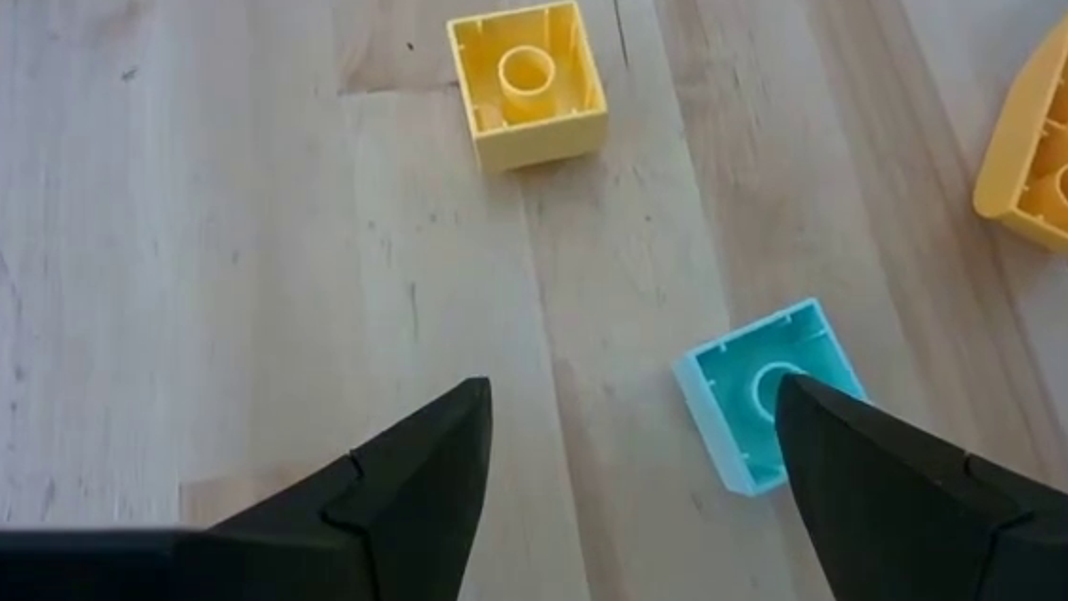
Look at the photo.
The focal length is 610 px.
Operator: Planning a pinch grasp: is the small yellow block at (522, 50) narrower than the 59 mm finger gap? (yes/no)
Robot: yes
